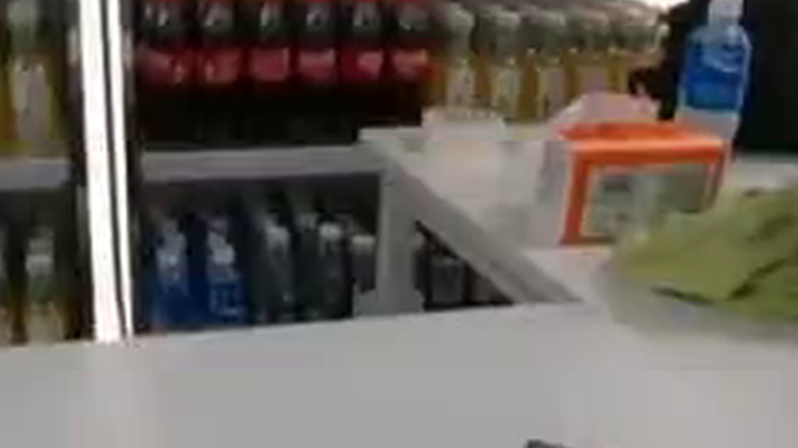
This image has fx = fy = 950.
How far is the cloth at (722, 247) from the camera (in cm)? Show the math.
True span ≈ 8.4 cm
Edges: (717, 199), (729, 307)
Span in the image = √((729 − 717)² + (307 − 199)²) = 109 px
Depth = focal length × true span / span in the image = 950 × 8.4 / 109 = 73.2 cm
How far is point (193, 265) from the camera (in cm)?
144.0
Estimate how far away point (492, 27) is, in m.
1.42
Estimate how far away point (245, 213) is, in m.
1.52
